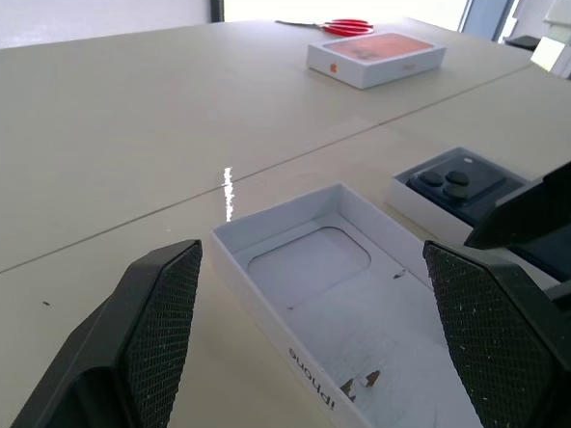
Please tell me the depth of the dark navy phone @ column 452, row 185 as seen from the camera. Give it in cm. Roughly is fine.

Approximately 25 centimeters.

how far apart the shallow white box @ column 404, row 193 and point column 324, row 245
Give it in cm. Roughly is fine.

7 centimeters

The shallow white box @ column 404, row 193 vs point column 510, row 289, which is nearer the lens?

The nearer one is point column 510, row 289.

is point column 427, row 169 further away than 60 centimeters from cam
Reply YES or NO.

NO

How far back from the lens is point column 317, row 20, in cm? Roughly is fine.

67 centimeters or so.

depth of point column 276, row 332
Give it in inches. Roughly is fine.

That's 7 inches.

